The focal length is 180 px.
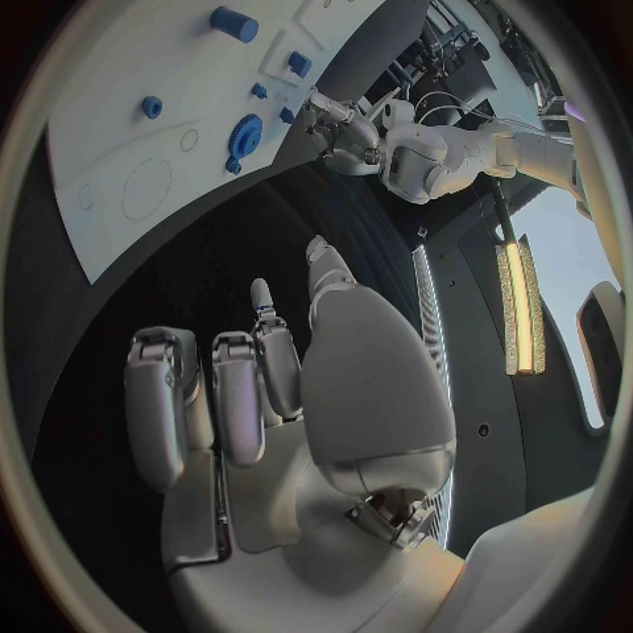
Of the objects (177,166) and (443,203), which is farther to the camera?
(443,203)

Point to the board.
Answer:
[119, 158]

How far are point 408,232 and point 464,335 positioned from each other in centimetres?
178.1

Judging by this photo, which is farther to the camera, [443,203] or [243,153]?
[443,203]

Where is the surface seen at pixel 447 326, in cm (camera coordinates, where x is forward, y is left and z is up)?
(154.6, -143.1, -8.7)

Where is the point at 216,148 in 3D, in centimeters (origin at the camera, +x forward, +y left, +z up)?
(17.7, 12.6, 17.9)

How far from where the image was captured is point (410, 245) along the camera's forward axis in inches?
104.14

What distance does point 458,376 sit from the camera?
1209 mm

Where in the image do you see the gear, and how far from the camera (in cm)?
[245,136], 19.0 cm

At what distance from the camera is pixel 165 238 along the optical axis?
0.211 meters

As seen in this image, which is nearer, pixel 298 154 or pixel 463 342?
pixel 298 154

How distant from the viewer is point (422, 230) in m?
2.478

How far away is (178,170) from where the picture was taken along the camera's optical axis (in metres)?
0.145

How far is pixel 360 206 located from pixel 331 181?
1.486ft

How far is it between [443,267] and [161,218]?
2723 mm

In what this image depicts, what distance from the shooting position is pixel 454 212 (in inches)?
84.79

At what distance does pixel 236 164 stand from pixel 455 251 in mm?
2720

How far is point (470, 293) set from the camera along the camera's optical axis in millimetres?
1448

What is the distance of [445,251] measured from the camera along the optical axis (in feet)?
6.821
